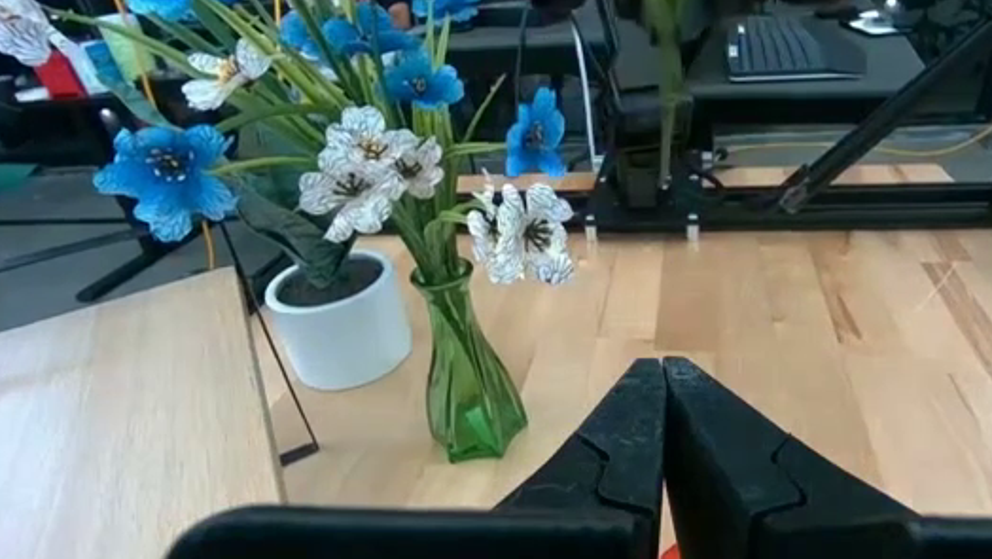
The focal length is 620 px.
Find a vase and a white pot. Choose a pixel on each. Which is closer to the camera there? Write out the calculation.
Vase: at (476, 408), depth ≈ 40.7 cm
White pot: at (345, 338), depth ≈ 45.8 cm
Compare the depths: 40.7 < 45.8
Closer: vase
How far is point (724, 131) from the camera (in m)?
0.915
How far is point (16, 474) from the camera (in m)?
0.220
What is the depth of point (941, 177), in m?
0.692
